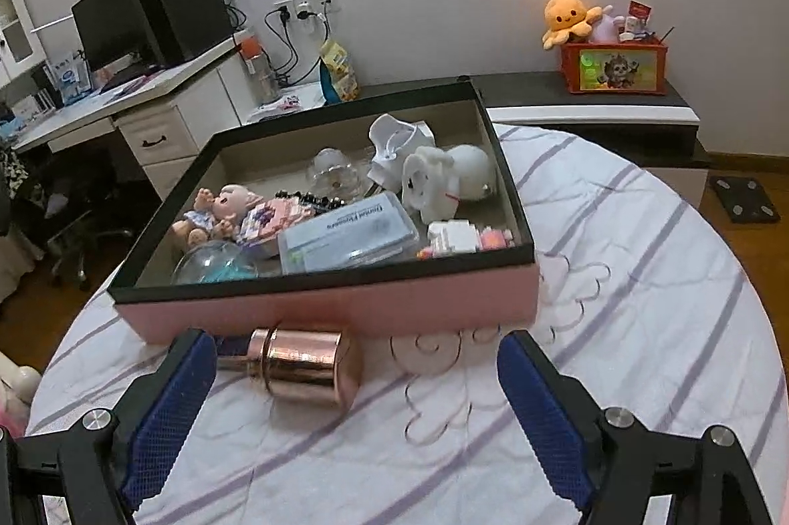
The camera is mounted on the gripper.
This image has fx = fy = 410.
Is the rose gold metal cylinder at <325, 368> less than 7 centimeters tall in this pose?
yes
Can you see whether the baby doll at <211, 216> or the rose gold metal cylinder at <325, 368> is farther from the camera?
the baby doll
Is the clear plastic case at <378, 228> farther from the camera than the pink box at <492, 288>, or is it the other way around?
the clear plastic case
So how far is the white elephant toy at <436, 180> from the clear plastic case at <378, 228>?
~5.1 centimeters
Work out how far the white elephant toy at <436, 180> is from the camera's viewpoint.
~27.2 centimeters
